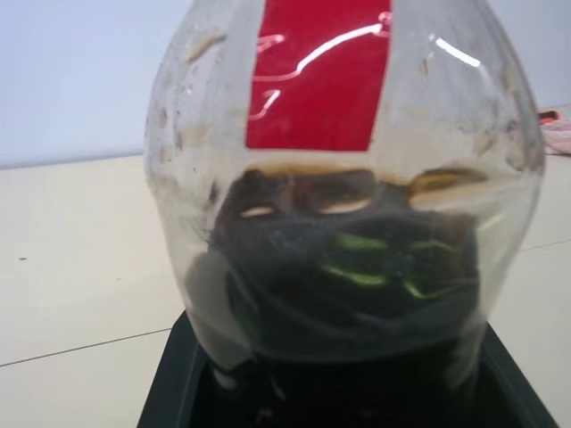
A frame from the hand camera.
Range to the surface at (x=193, y=384)?
A: 119 mm B: 60 mm

B

Can you tell if the surface at (x=17, y=363) is closer to the camera than the surface at (x=3, y=166)?
A: No B: Yes

B

Straight-line distance, the surface at (x=505, y=290) to the surface at (x=311, y=391)?
A: 220 mm B: 400 mm

A

Depth of the surface at (x=206, y=383) from the viewer?
A: 61 mm B: 40 mm C: 92 mm D: 26 mm

A

Checking: how far is the surface at (x=311, y=391) from my camera right now?
A: 61 mm B: 16 mm C: 31 mm D: 119 mm

A

